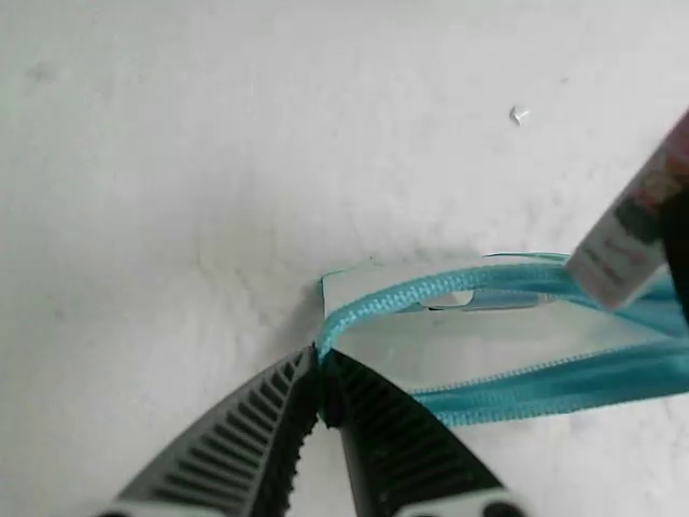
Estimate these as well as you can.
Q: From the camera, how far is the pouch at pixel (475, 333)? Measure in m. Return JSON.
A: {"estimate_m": 0.268}
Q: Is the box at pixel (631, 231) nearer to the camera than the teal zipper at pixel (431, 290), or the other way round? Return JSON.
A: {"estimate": "box"}
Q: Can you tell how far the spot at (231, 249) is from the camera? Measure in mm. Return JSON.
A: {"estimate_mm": 306}
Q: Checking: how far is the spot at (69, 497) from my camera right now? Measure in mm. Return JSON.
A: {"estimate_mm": 285}
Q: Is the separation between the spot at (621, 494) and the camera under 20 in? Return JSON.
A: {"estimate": true}
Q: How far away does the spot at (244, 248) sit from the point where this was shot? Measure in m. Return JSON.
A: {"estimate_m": 0.306}
